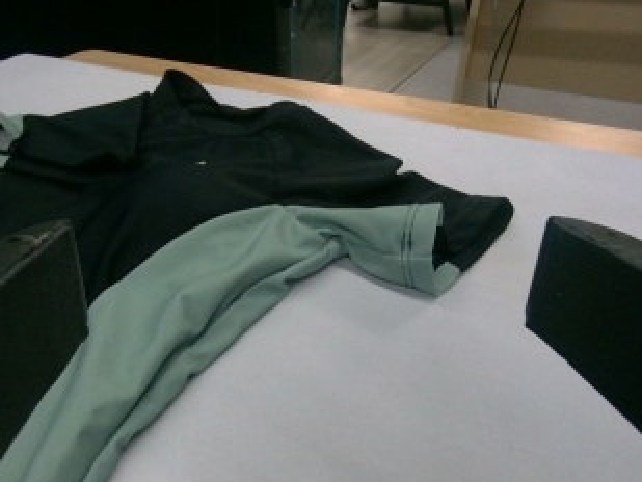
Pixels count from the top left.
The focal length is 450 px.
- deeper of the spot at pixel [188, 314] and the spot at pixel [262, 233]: The spot at pixel [262, 233]
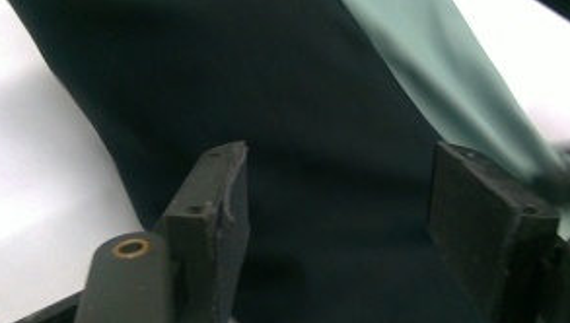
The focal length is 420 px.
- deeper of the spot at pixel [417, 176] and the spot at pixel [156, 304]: The spot at pixel [417, 176]
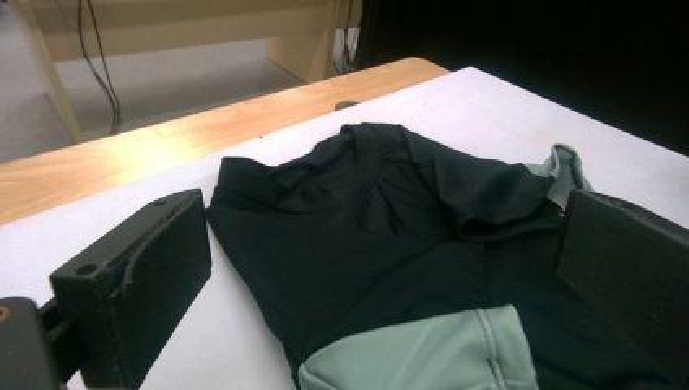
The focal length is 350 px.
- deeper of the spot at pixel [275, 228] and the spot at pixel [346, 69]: The spot at pixel [346, 69]
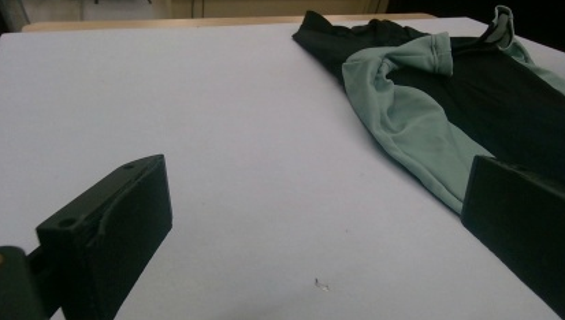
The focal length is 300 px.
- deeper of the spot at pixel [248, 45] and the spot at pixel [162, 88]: The spot at pixel [248, 45]
